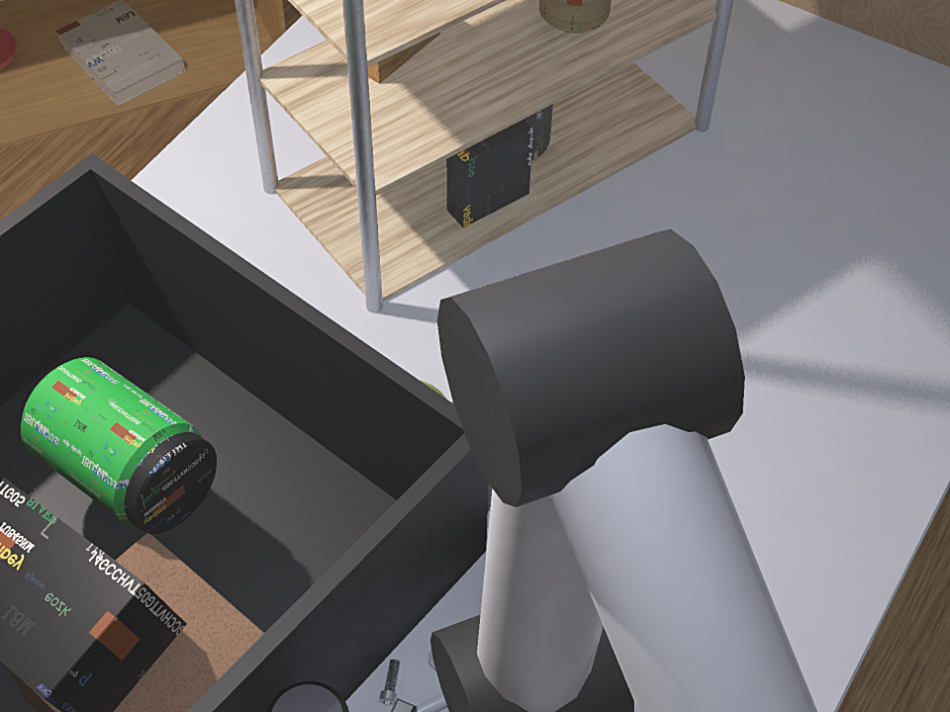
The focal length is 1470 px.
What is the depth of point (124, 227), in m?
1.165
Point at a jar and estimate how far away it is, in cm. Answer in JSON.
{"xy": [119, 445], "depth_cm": 102.8}
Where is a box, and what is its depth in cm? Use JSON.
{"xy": [490, 174], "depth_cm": 128.6}
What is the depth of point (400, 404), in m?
1.037
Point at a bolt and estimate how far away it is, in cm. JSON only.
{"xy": [390, 684], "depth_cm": 105.7}
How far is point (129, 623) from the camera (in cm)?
94.5
